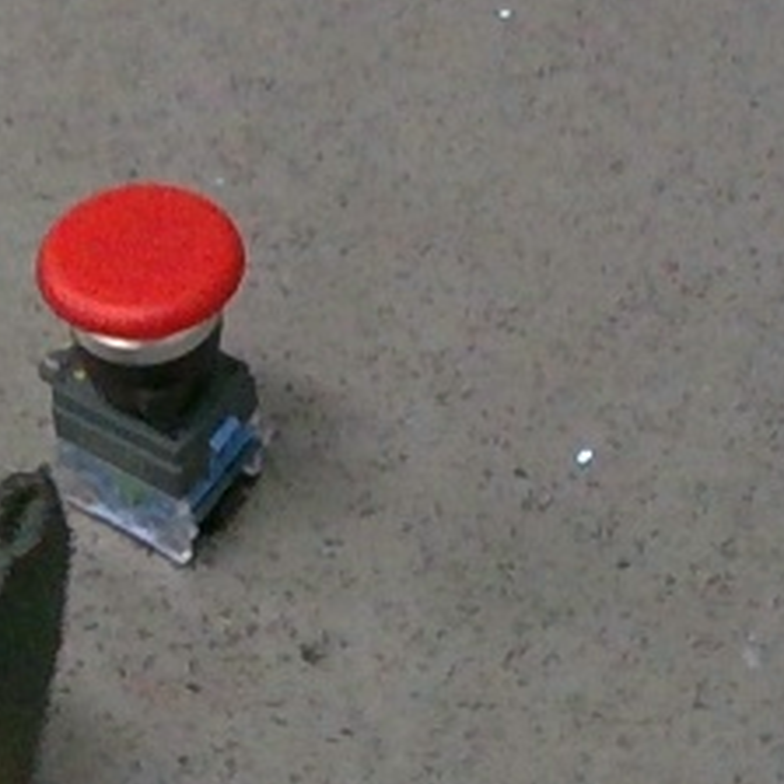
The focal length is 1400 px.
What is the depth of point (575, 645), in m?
0.289
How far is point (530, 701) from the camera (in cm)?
27.9
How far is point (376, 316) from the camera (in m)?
0.356
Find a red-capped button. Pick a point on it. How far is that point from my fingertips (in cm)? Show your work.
Where the fingertips would meet: pixel (488, 508), depth ≈ 10.0 cm
Red-capped button: pixel (141, 264), depth ≈ 25.5 cm
Ahead = object depth - fingertip depth = 25.5 - 10.0 = 15.5 cm
Right of the fingertips ≈ -5.1 cm
Down from the fingertips ≈ -1.0 cm
Distance = √(ahead² + right² + down²) = √(15.5² + (-5.1)² + (-1.0)²) = 16.3 cm
